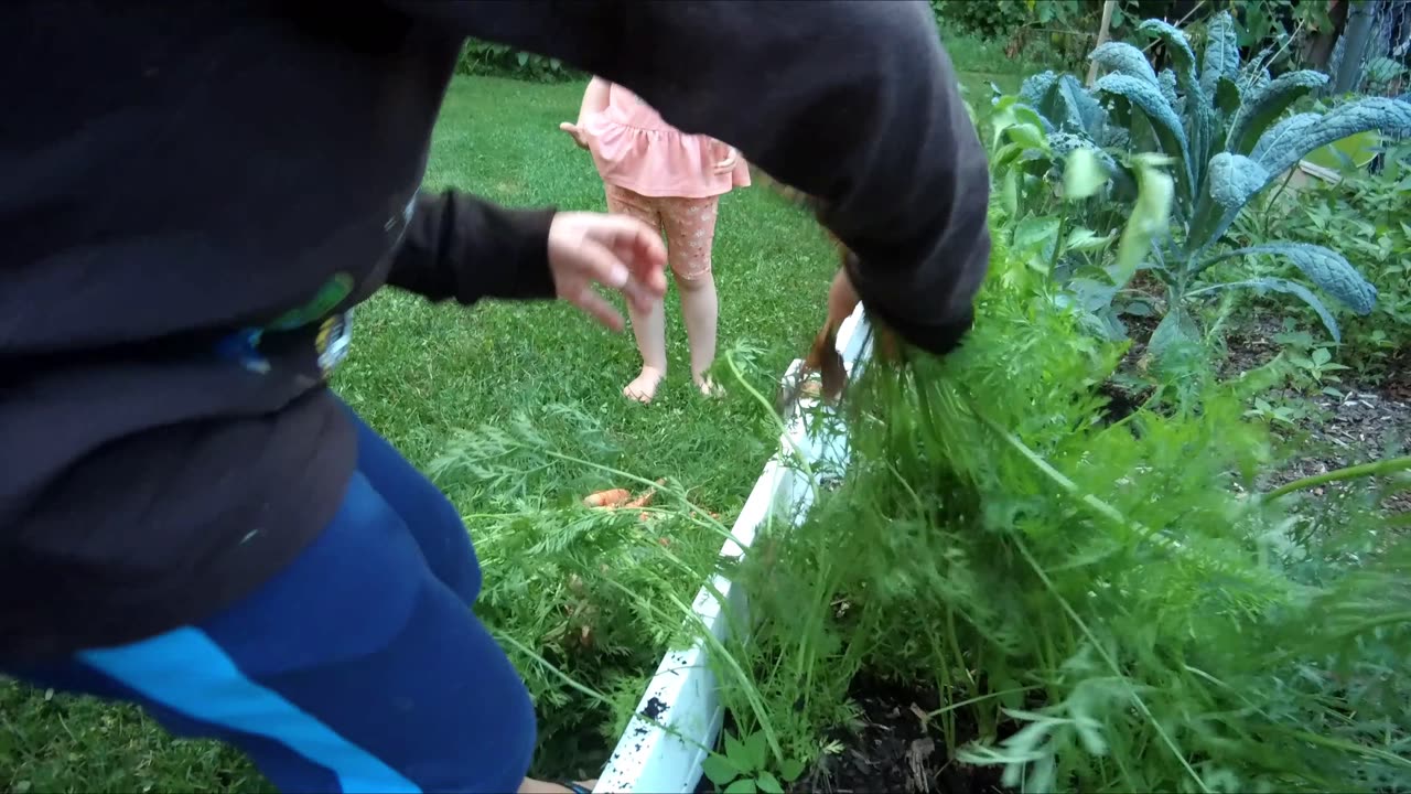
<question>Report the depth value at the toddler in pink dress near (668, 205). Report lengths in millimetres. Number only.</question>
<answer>2320</answer>
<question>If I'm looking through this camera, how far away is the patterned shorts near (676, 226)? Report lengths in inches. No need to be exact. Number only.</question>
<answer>92</answer>
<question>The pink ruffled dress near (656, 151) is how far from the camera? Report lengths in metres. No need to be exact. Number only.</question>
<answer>2.27</answer>
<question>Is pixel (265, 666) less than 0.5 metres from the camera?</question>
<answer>No</answer>
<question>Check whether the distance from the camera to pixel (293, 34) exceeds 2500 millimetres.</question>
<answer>No</answer>
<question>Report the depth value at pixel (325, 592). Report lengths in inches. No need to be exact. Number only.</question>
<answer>42</answer>
